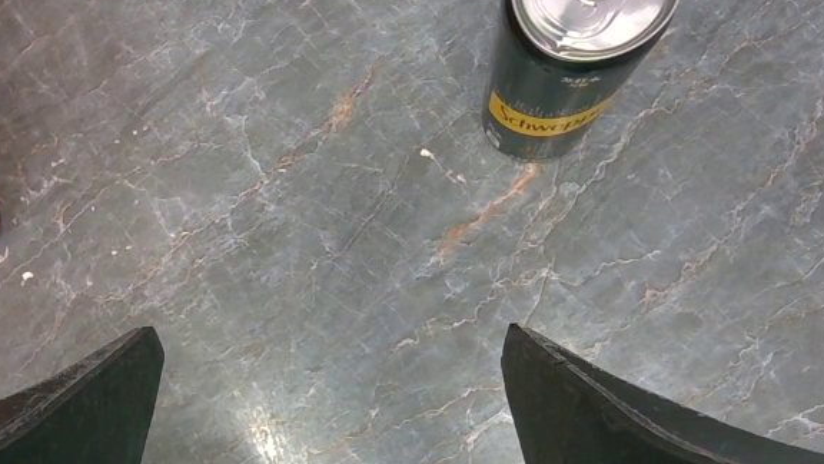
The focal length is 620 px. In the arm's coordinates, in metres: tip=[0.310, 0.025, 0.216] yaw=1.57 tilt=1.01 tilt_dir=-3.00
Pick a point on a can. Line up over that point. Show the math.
Can: at (584, 42)
Going straight down, the gripper lands at: (414, 340)
Offset right in the image: about 0.073 m
Offset up in the image: about 0.095 m
Image right, in the arm's axes = (cos(yaw), sin(yaw)) = (cos(1.57), sin(1.57)) = (0.001, 1.000)
Image up, in the arm's axes = (-sin(yaw), cos(yaw)) = (-1.000, 0.001)
Move = offset right * image right + offset up * image up = 0.073 * (0.001, 1.000) + 0.095 * (-1.000, 0.001) = (-0.095, 0.073) m
New position = tip + move = (0.310, 0.025) + (-0.095, 0.073) = (0.215, 0.098) m
Distance to move = sqrt((-0.095)^2 + 0.073^2) = 0.120 m
Lined up already (within 0.02 m)? 0.120 >= 0.02, so no
